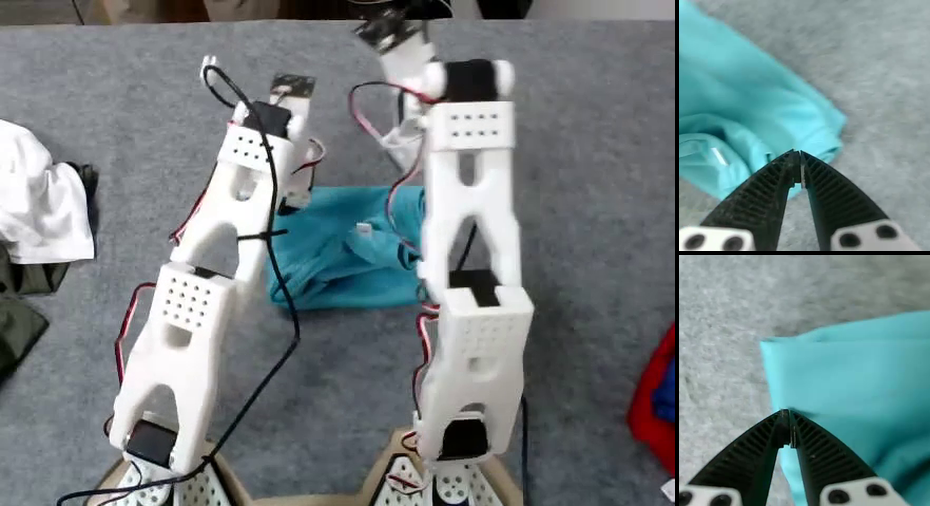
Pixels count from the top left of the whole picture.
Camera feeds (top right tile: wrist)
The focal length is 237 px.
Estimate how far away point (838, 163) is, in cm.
24.3
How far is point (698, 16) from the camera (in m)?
0.202
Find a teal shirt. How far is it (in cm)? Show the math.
Pixel: (738, 115)
Opposite edges: (691, 182), (769, 55)
Size in pixels = sqrt((769 - 691)**2 + (182 - 55)**2) = 149 px
Actual size ~ 14.5 cm
Distance from the camera = focal length * actual size / size in pixels = 237 * 14.5 / 149 = 23.1 cm
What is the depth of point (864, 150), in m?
0.242
